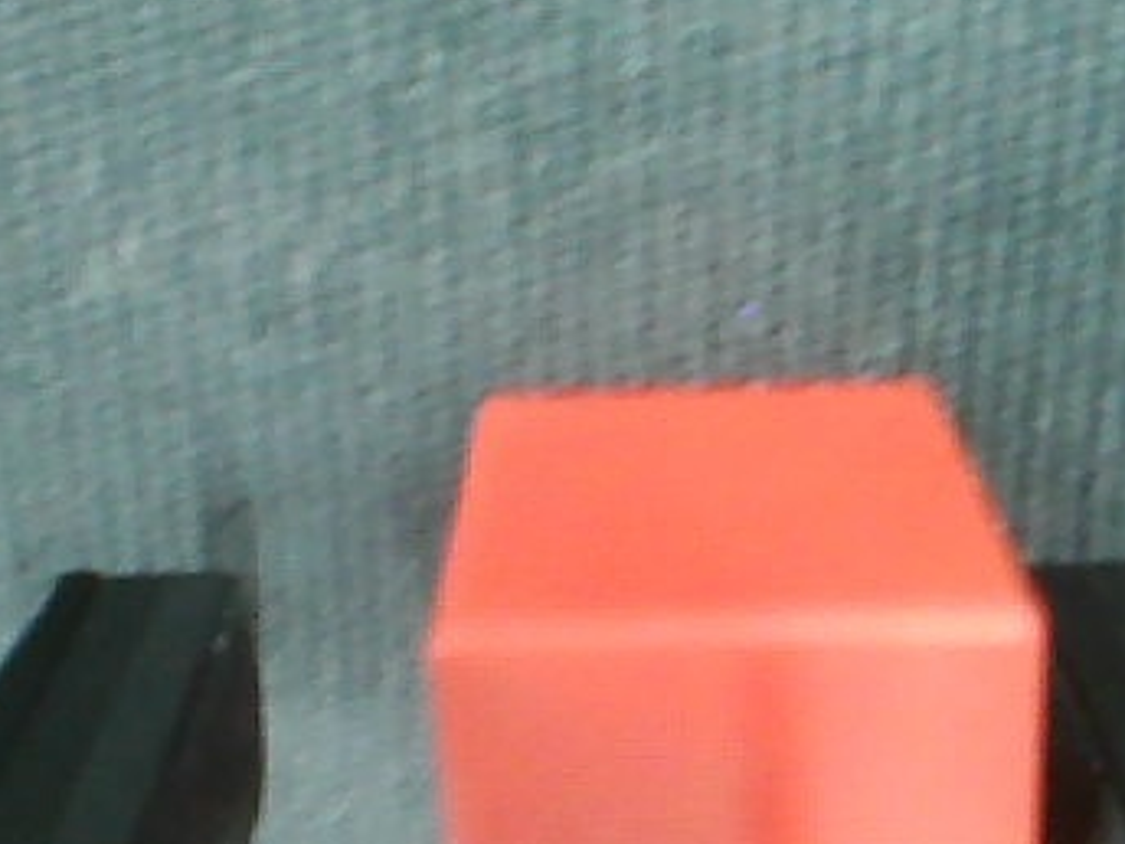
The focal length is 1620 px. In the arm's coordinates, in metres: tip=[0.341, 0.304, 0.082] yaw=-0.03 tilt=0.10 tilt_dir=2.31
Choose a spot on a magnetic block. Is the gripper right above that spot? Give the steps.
Magnetic block: at (730, 701)
Where the gripper would land: (616, 641)
Offset right in the picture ≈ 0.008 m
Offset up in the picture ≈ 0.012 m (as if seen from straight overhead; perspective puts the point's pixel below the landing spot)
Picture right, in the arm's axes = (cos(yaw), sin(yaw)) = (cos(-0.03), sin(-0.03)) = (1.000, -0.030)
Picture up, in the arm's axes = (-sin(yaw), cos(yaw)) = (0.030, 1.000)
Move = offset right × picture right + offset up × picture up = 0.008 × (1.000, -0.030) + 0.012 × (0.030, 1.000) = (0.008, 0.012) m
Target = tip + move = (0.341, 0.304) + (0.008, 0.012) = (0.349, 0.316) m
Length of the move = √(0.008² + 0.012²) = 0.014 m
Lined up (within 0.02 m)? 0.014 < 0.02, so yes
